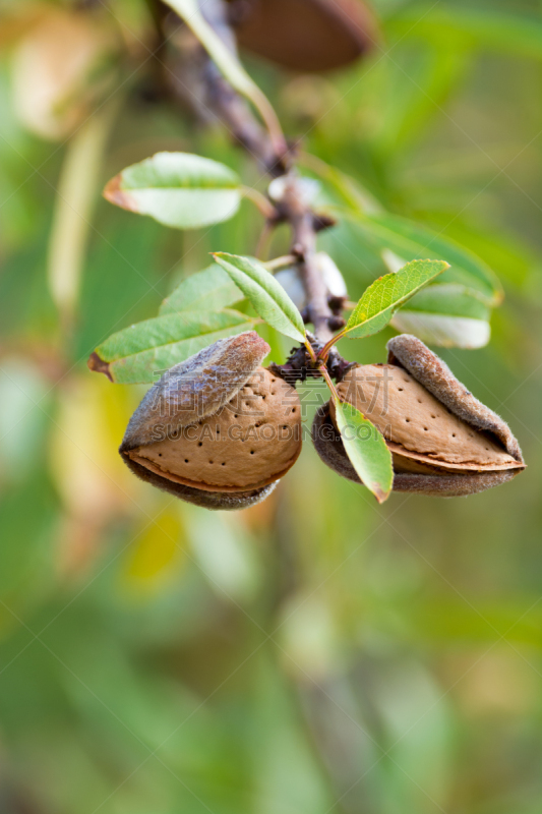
The distance from the almond in split hull at pixel (419, 423) to the cluster of almond at pixel (260, 425) is 0.029 metres.
The image puts the brown almond husk at pixel (423, 424) at a depth of 0.177 metres.
The surface at (468, 314) is more remote from the camera than the almond in split hull at pixel (419, 423) by 0.036 metres.
From the viewpoint of this photo, the pointed green leaf at pixel (162, 343) is 0.189 metres away.
